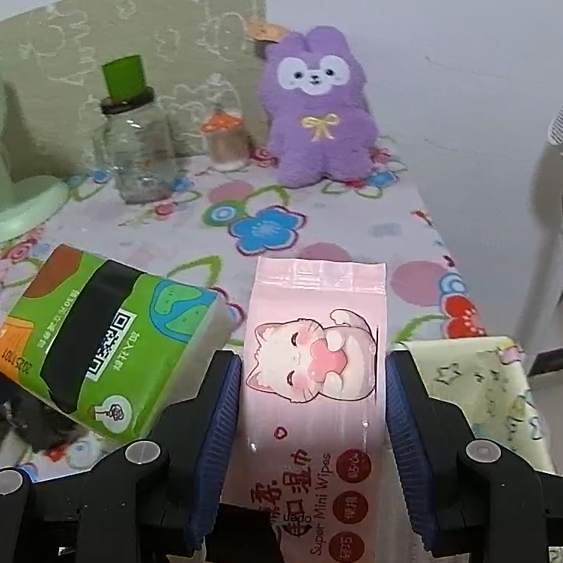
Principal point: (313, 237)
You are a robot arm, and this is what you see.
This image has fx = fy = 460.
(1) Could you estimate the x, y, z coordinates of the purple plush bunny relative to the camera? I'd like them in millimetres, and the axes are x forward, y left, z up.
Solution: (544, -2, 201)
